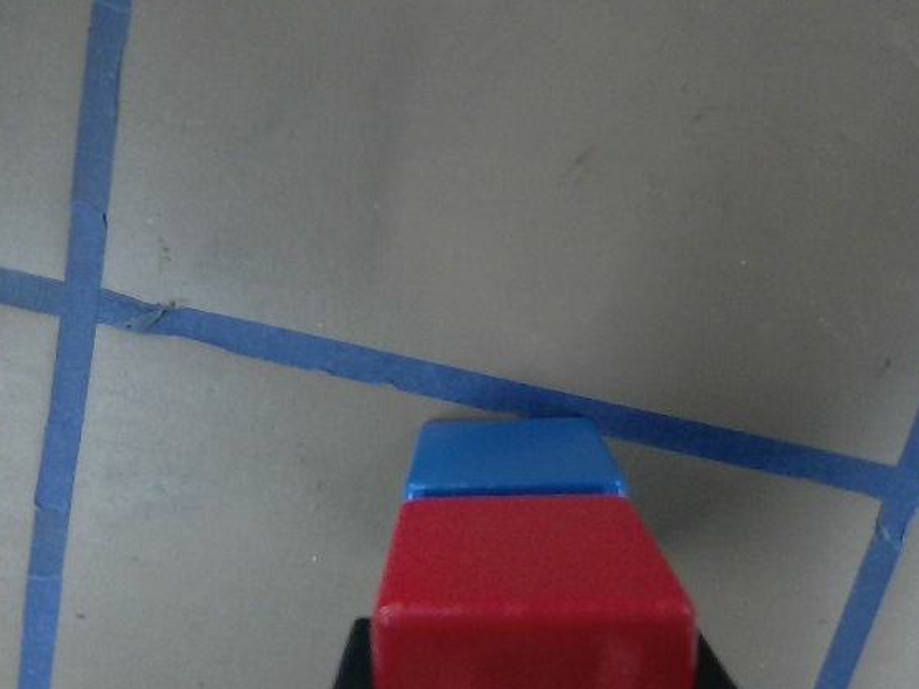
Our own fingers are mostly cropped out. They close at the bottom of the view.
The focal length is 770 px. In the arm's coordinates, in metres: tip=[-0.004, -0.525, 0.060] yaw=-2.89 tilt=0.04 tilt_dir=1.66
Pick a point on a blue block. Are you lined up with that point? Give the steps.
Blue block: at (513, 460)
Going straight down, the gripper lands at: (519, 656)
Error right in the image ≈ 0.001 m
Error up in the image ≈ 0.036 m
Image right, in the arm's axes = (cos(yaw), sin(yaw)) = (cos(-2.89), sin(-2.89)) = (-0.969, -0.249)
Image up, in the arm's axes = (-sin(yaw), cos(yaw)) = (0.249, -0.969)
Move = error right * image right + error up * image up = 0.001 * (-0.969, -0.249) + 0.036 * (0.249, -0.969) = (0.008, -0.035) m
Goal = tip + move = (-0.004, -0.525) + (0.008, -0.035) = (0.004, -0.560) m
Length of the move = sqrt(0.008^2 + (-0.035)^2) = 0.036 m
Lined up (within 0.02 m)? 0.036 >= 0.02, so no
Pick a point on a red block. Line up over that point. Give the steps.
Red block: at (533, 618)
Going straight down, the gripper lands at: (519, 656)
Error right in the image ≈ 0.000 m
Error up in the image ≈ 0.025 m
Image right, in the arm's axes = (cos(yaw), sin(yaw)) = (cos(-2.89), sin(-2.89)) = (-0.969, -0.249)
Image up, in the arm's axes = (-sin(yaw), cos(yaw)) = (0.249, -0.969)
Move = error right * image right + error up * image up = 0.000 * (-0.969, -0.249) + 0.025 * (0.249, -0.969) = (0.006, -0.024) m
Goal = tip + move = (-0.004, -0.525) + (0.006, -0.024) = (0.002, -0.549) m
Length of the move = sqrt(0.006^2 + (-0.024)^2) = 0.025 m
Lined up already (within 0.02 m)? 0.025 >= 0.02, so no
